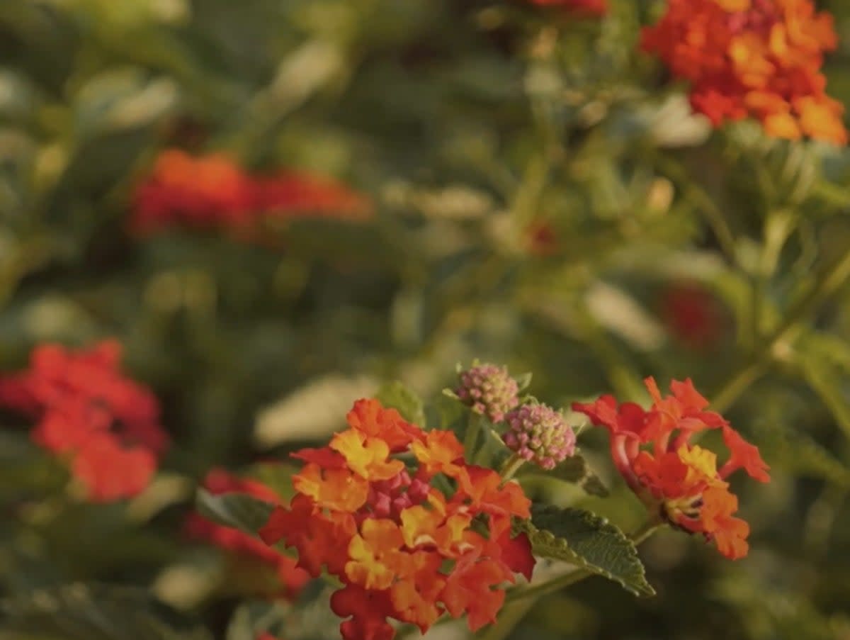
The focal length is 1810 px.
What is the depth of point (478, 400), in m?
0.264
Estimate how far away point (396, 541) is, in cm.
24.5
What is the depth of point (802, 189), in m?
0.358
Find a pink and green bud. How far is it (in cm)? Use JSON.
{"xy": [540, 435], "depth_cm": 25.8}
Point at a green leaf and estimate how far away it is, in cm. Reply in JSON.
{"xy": [586, 546], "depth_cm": 26.1}
